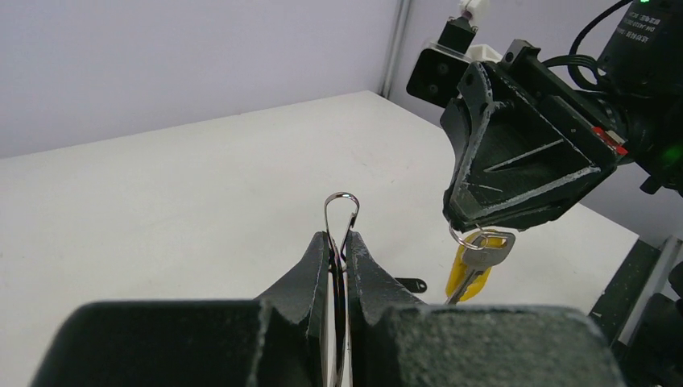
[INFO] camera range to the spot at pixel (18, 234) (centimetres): 42.4
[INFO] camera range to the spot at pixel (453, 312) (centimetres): 3.3
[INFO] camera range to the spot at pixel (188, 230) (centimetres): 46.8
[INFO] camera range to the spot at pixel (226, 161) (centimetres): 60.8
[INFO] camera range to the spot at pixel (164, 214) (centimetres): 48.6
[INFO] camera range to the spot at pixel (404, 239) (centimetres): 51.5
